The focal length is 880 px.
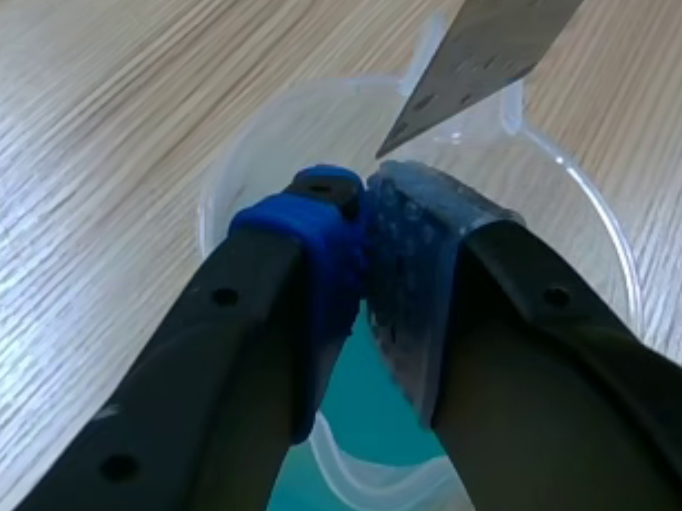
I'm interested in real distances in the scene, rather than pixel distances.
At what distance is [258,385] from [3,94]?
229mm

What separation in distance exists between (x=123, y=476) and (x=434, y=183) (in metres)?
0.058

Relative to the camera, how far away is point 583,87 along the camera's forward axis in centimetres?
35.3

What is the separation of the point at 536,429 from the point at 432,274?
0.023 meters

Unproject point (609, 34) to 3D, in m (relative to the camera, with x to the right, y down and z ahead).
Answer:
(0.116, -0.096, 0.376)

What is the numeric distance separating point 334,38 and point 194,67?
59 millimetres

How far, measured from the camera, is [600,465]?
7.6 cm

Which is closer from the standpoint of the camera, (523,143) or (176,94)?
(523,143)

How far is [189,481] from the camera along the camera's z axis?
2.58 inches

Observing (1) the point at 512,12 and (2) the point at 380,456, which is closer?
(1) the point at 512,12

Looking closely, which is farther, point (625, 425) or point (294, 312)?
point (294, 312)

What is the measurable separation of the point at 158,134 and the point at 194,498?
0.235 m

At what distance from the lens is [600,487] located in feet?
0.251

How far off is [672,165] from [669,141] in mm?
13

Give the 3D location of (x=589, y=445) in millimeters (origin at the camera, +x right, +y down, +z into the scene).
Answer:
(21, 16, 78)

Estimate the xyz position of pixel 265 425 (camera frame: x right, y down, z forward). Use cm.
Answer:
(-0.8, 1.7, 9.1)

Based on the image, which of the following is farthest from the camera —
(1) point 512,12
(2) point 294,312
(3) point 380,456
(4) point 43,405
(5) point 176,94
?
(5) point 176,94

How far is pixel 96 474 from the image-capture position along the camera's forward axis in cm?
6.5

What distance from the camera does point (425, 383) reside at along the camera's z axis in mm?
108

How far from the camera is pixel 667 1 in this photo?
0.399 m

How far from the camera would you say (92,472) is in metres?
0.065

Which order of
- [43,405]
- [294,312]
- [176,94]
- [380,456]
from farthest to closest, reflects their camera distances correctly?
[176,94], [43,405], [380,456], [294,312]

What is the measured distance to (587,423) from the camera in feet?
0.254
